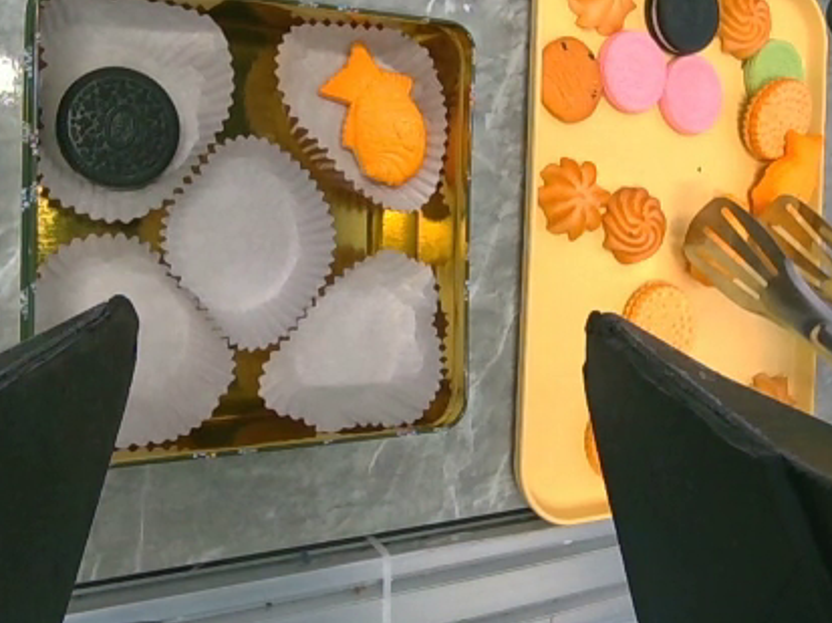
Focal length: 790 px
Question: With the camera looking straight north, which compass direction, east or west, leads from the white paper cup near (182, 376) toward the tan swirl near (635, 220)?
Answer: east

Question: If I crop a thin strip at a time from the left side, which of the white paper cup or the tan swirl stays in the picture longer?
Answer: the tan swirl

Question: If we cropped this photo down to only its right half, would the part of the yellow tray near (573, 281) still be in it?
Answer: yes

